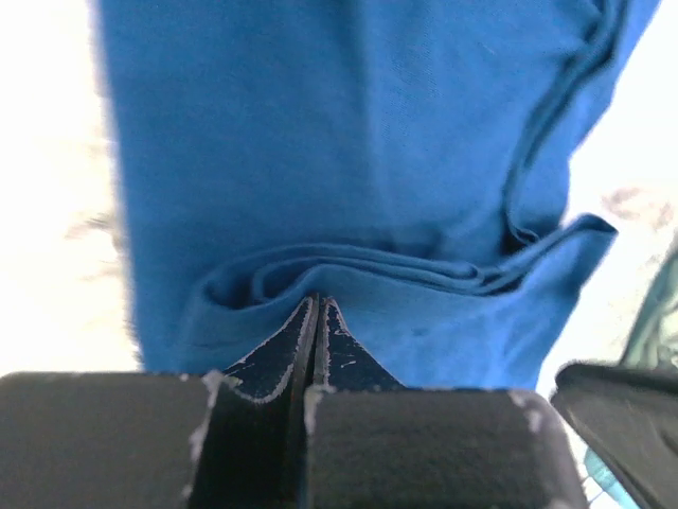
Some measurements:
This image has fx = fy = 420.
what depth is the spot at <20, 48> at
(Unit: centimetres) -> around 9.6 centimetres
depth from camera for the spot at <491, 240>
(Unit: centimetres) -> around 20.2 centimetres
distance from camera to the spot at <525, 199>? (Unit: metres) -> around 0.205 metres
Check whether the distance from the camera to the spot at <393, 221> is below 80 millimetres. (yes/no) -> no
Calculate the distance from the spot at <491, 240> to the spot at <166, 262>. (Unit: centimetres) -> around 14.8 centimetres
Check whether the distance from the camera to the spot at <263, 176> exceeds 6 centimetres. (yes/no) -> yes
